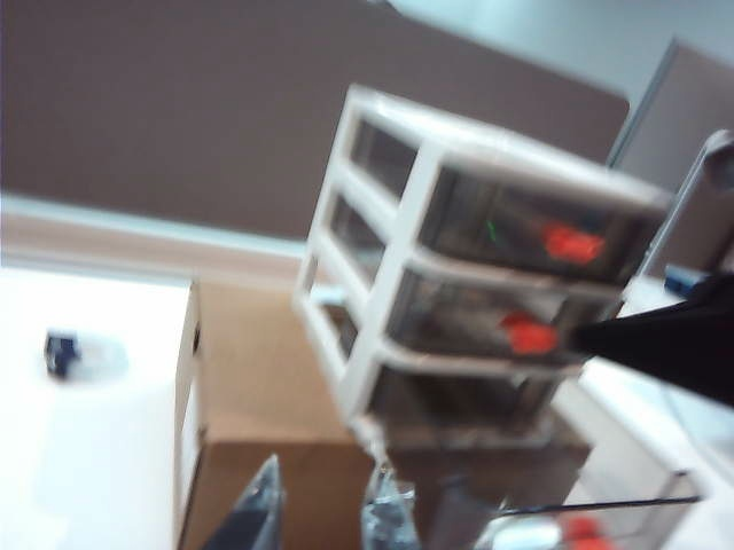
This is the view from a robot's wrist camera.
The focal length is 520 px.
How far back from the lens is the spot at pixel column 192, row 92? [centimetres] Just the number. 60.6
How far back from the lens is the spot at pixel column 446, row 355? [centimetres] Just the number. 27.1
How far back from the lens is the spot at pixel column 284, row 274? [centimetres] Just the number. 70.5
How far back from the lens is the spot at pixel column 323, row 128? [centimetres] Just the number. 66.8
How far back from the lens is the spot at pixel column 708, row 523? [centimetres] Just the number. 46.9
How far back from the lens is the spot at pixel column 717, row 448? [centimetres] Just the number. 61.8
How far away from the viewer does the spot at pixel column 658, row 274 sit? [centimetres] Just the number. 98.0
